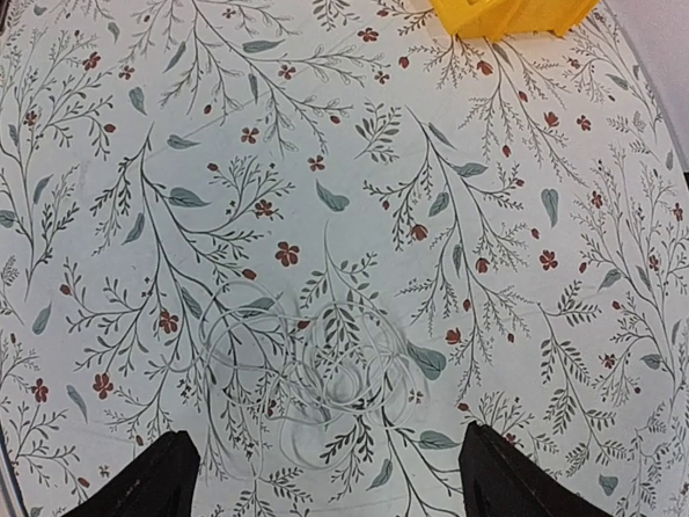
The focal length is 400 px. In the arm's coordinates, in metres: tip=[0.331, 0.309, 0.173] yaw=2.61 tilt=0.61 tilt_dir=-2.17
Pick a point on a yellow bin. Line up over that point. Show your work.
Yellow bin: at (493, 6)
Going straight down, the gripper lands at: (314, 370)
Offset right in the image ≈ 0.140 m
Offset up in the image ≈ 0.257 m
Image right, in the arm's axes = (cos(yaw), sin(yaw)) = (cos(2.61), sin(2.61)) = (-0.862, 0.507)
Image up, in the arm's axes = (-sin(yaw), cos(yaw)) = (-0.507, -0.862)
Move = offset right × image right + offset up × image up = 0.140 × (-0.862, 0.507) + 0.257 × (-0.507, -0.862) = (-0.251, -0.151) m
Target = tip + move = (0.331, 0.309) + (-0.251, -0.151) = (0.080, 0.158) m
Distance to move = √((-0.251)² + (-0.151)²) = 0.293 m
Lined up before the move (within 0.02 m)? 0.293 ≥ 0.02, so no
